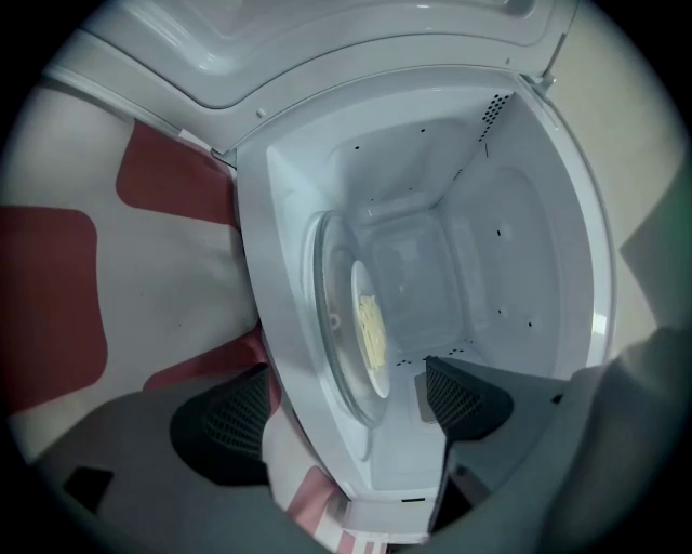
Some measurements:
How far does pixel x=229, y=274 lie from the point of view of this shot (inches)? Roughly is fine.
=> Its depth is about 4 in.
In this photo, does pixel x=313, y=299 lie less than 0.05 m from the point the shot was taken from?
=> No
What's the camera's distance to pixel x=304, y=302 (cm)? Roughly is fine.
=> 9 cm, roughly.
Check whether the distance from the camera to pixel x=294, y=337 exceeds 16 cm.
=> No
